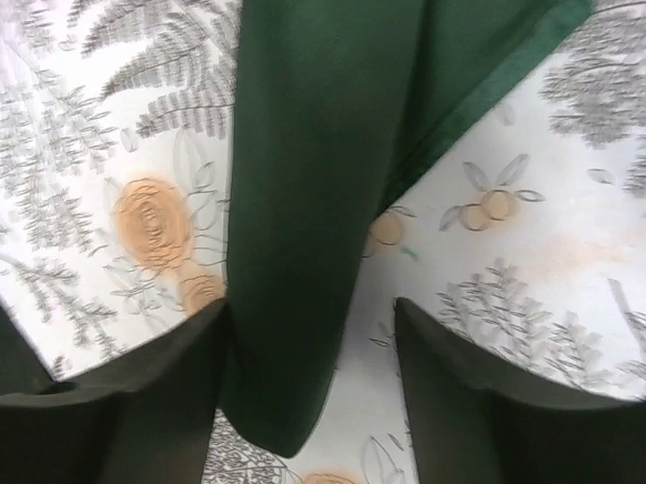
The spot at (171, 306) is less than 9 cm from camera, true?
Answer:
No.
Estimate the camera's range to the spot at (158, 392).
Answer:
About 7.9 cm.
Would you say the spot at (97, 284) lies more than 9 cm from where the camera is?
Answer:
Yes.
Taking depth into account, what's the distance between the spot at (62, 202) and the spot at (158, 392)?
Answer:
About 15.4 cm.
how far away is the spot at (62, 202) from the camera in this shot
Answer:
About 19.6 cm.
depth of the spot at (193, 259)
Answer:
About 18.0 cm.
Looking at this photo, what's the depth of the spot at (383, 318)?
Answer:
About 15.9 cm.
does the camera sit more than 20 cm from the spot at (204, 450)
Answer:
No.
